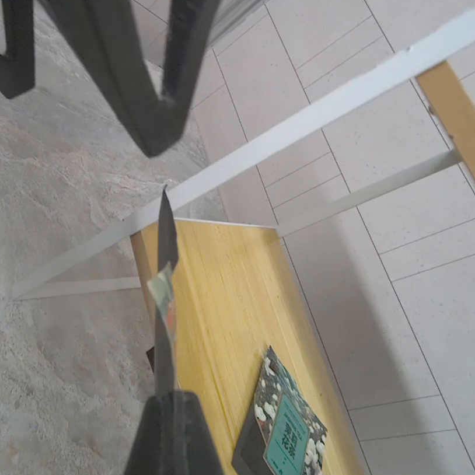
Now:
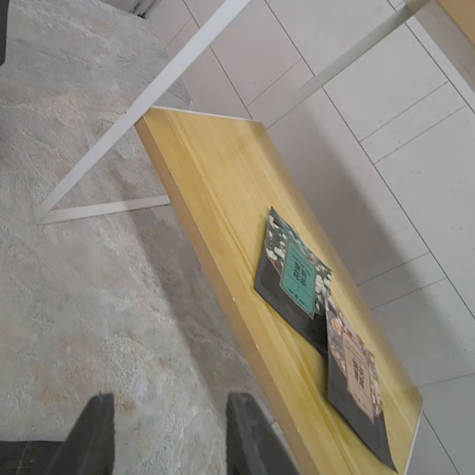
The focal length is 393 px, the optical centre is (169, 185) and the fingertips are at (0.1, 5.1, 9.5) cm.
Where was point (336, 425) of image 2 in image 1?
out of view
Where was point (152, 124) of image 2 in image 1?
[150, 239]
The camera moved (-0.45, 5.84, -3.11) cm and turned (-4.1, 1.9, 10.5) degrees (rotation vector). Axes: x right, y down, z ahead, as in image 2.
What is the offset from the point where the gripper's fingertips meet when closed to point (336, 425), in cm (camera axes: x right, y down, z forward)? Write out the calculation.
Same point in image 1: out of view, so can't triangulate
Depth by eye ≈ 24.9 cm
Right of the camera ≈ 10.7 cm
Down from the camera ≈ 14.1 cm
From the fingertips = (right, down, depth) − fingertips = (10.7, 14.1, 24.9) − (0.1, 5.1, 9.5) = (10.6, 9.0, 15.4) cm
Between the fingers? no
